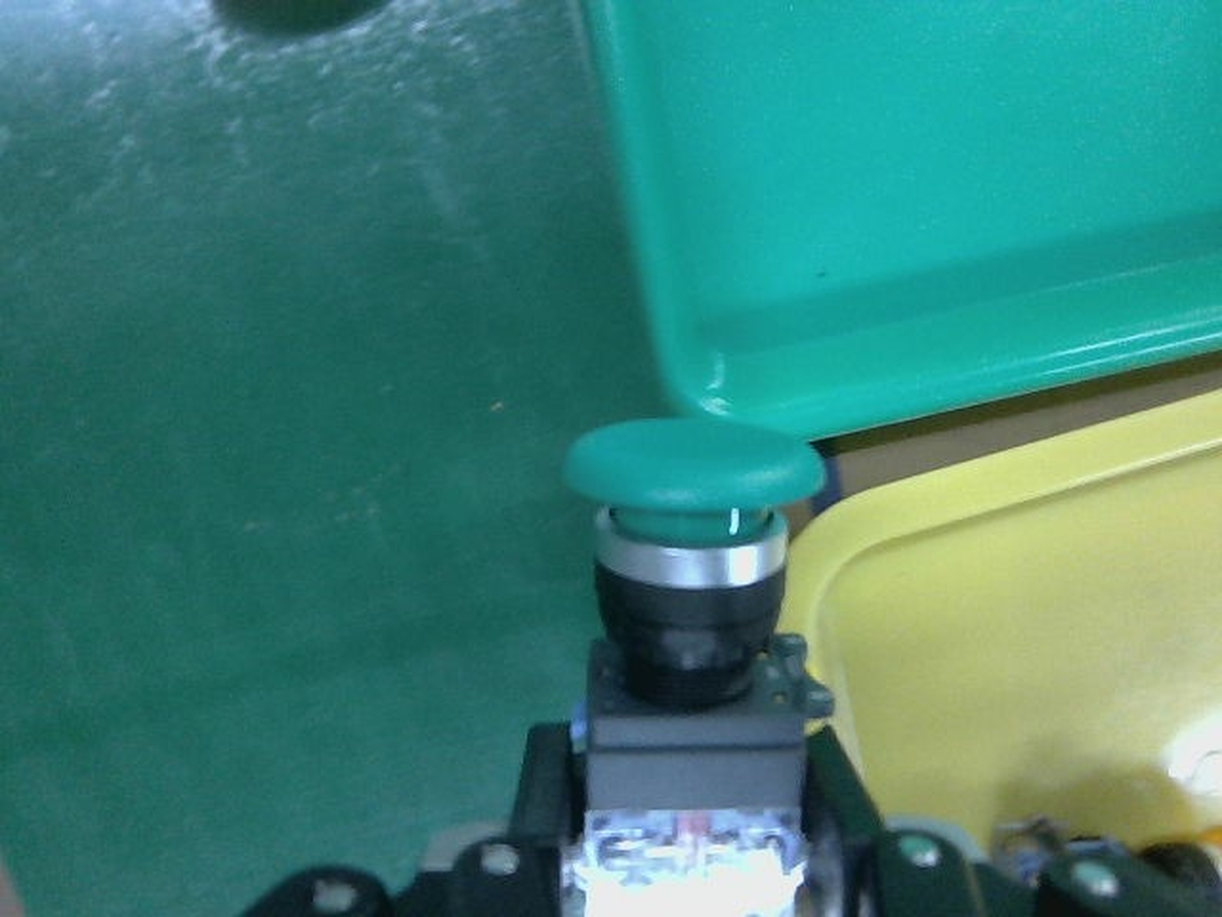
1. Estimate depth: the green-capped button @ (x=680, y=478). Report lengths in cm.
Estimated at 13 cm.
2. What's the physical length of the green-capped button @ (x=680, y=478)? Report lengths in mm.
Roughly 39 mm.
